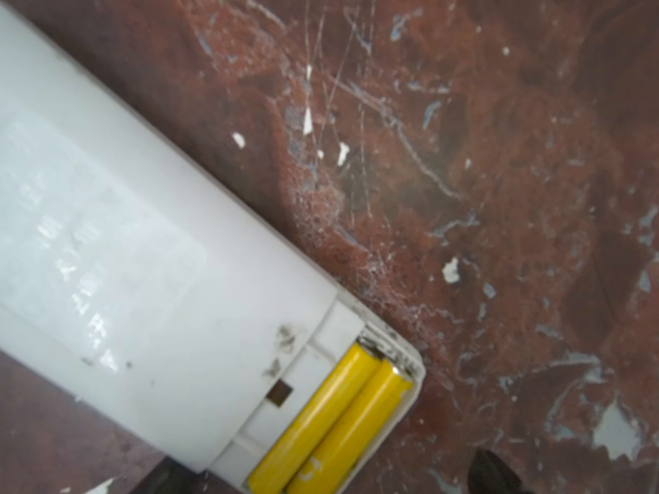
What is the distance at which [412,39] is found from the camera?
9.0 cm

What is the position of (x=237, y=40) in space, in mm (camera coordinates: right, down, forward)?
(-22, -45, 85)

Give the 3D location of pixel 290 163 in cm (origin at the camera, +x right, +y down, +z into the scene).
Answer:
(-1.0, -1.9, 9.0)

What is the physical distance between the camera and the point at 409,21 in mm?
90

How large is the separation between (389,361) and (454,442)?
1.61 inches

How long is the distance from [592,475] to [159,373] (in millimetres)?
136

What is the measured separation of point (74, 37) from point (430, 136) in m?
0.086

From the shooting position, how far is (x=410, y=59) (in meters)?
0.091

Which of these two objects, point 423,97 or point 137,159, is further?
point 423,97

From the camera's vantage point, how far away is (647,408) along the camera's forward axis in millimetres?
112

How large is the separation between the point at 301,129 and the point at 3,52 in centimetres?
5.8

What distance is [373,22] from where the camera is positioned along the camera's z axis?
0.291 ft

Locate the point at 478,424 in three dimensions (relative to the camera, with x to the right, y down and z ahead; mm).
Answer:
(45, 51, 105)

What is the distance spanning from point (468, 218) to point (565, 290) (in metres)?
0.037

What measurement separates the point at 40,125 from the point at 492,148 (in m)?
0.102

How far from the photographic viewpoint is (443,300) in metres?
0.099

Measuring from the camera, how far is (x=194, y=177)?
7.4cm

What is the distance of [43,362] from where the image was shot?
7.2 cm

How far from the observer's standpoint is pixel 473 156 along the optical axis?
0.313 ft

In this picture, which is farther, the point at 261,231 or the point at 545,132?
the point at 545,132

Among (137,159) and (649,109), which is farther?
(649,109)
